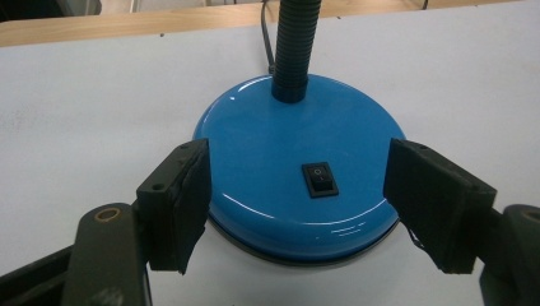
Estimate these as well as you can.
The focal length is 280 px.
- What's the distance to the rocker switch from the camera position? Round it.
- Roughly 15 cm.
